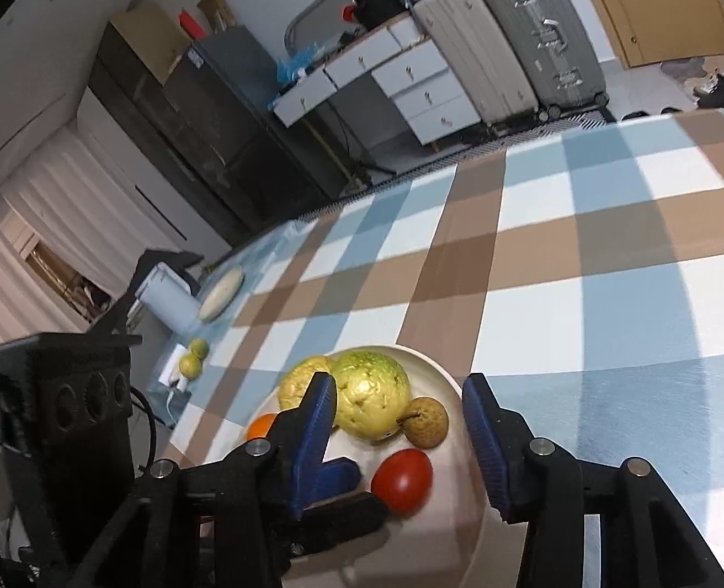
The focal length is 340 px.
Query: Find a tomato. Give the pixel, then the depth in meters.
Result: (402, 480), 0.139 metres
